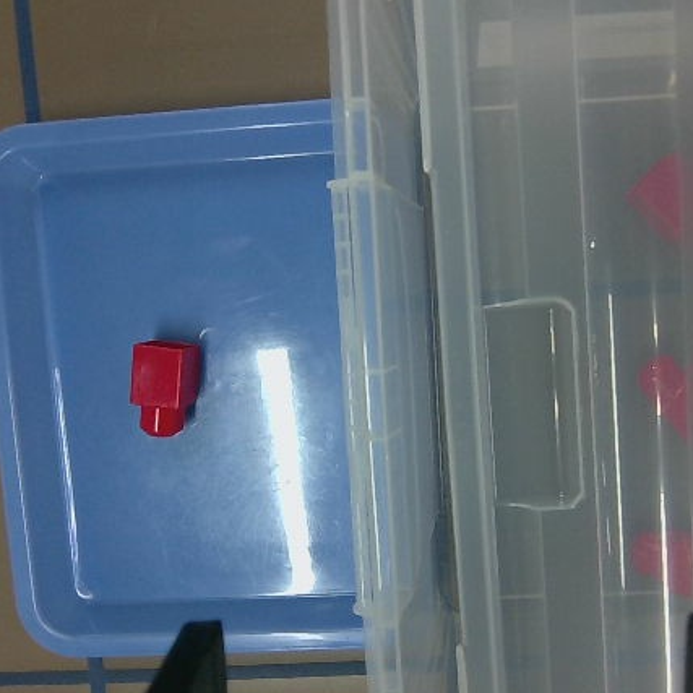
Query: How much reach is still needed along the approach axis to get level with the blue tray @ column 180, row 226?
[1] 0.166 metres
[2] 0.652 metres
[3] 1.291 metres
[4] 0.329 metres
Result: [4] 0.329 metres
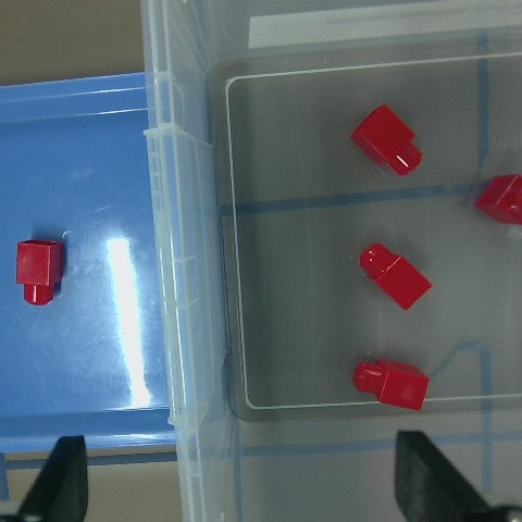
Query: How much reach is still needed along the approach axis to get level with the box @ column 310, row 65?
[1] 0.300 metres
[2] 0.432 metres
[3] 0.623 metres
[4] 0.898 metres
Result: [1] 0.300 metres
